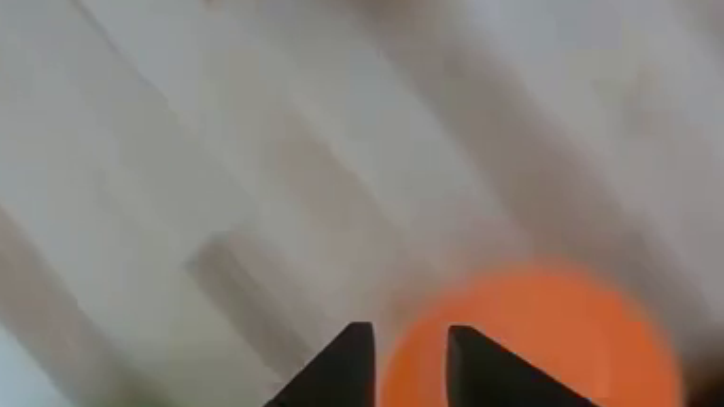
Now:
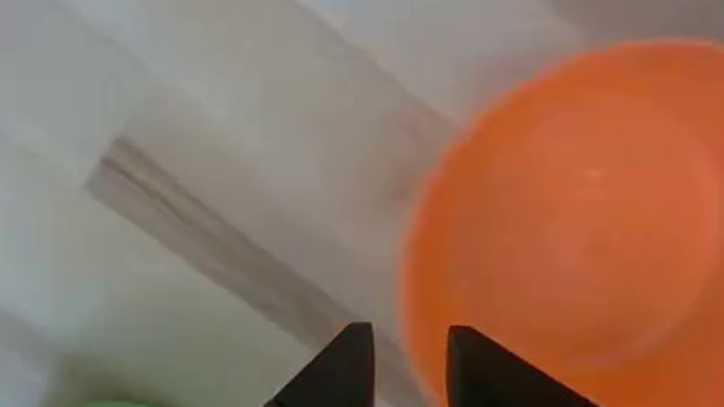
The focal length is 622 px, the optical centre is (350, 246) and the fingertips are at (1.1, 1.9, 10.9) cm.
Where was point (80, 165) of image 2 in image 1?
[184, 250]
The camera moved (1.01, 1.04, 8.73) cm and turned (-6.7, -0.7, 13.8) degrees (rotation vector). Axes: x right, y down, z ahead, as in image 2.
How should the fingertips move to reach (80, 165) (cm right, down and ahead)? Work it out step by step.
In image 1: (184, 250)
Lens distortion: small
Corrected for the turn = (184, 250) rotated by (6.7, 0.7, -13.8) degrees = (189, 216)
Disparity in x = 189 - 80 = 109 px
Pixels from centre = 189 - 350 = -161 px
Depth = (focal length * move right - pixels from centre * move ahead) / disparity = (622 * 1.01 - (-161) * 8.73) / 109 = (628.22 - (-1405.53)) / 109 = 2033.75 / 109 = 18.7 cm
Right of the camera = (x - centre x) * depth / focal length = (80 - 350) * 18.7 / 622 = -8.1 cm
Down from the camera = (y - centre y) * depth / focal length = (165 - 246) * 18.7 / 622 = -2.4 cm
From the fingertips = (right, down, depth) - fingertips = (-8.1, -2.4, 18.7) - (1.1, 1.9, 10.9) = (-9.2, -4.3, 7.8) cm
Between the fingers? no
